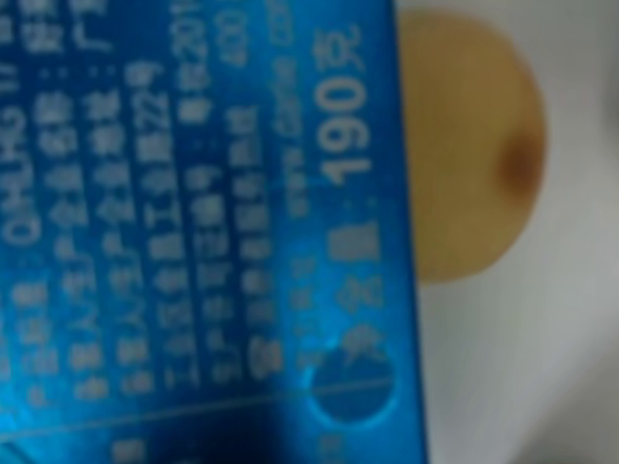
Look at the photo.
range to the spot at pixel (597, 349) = 227 mm
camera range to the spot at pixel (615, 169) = 218 mm
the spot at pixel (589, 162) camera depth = 216 mm
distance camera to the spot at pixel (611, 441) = 233 mm
